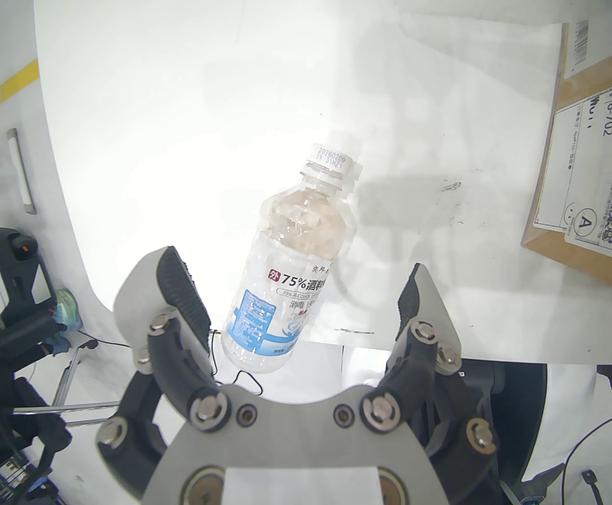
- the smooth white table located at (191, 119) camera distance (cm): 20.5
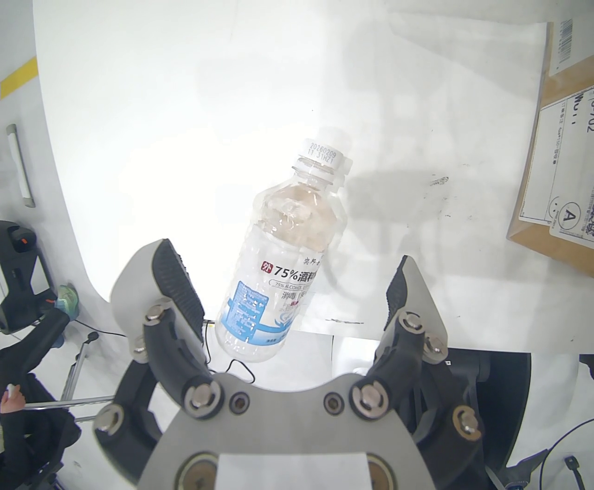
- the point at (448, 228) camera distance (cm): 18.9
